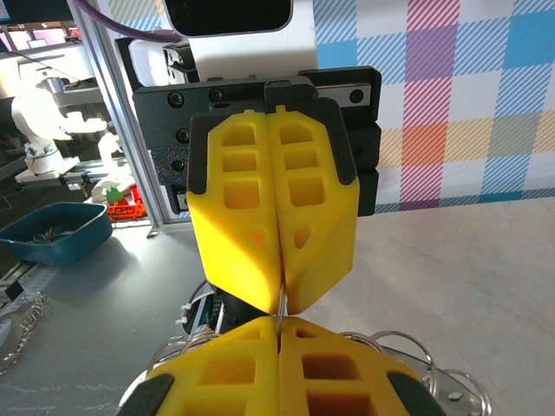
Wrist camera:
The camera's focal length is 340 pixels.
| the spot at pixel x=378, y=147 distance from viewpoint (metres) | 0.154 |
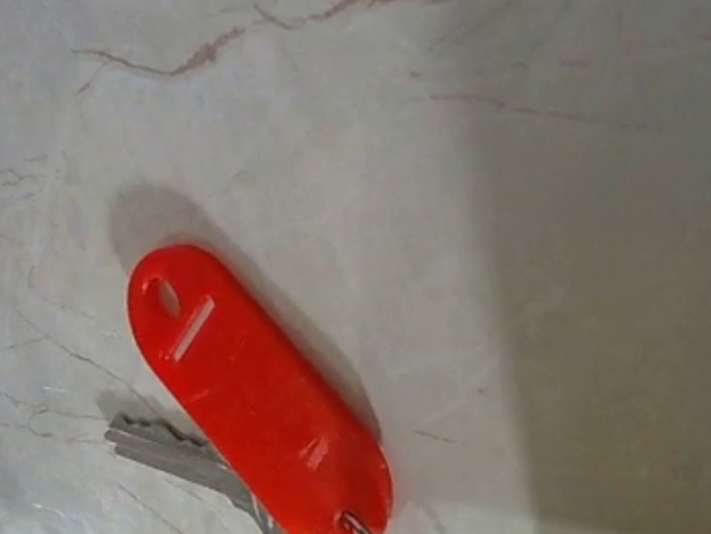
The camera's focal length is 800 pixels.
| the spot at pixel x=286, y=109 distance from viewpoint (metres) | 0.090 |
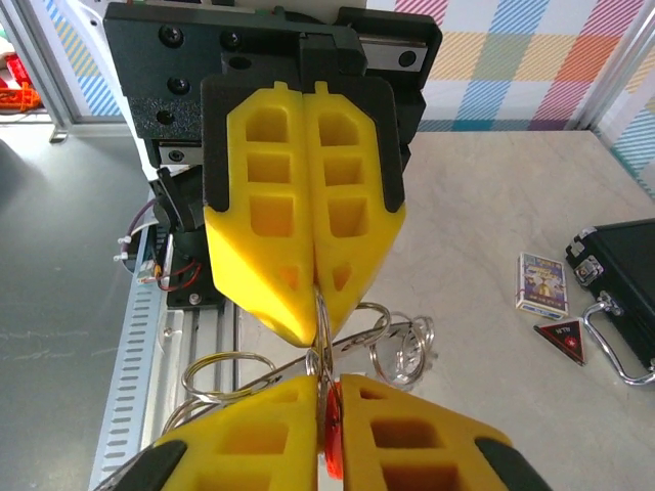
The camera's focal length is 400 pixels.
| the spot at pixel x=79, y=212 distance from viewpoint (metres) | 0.579 |
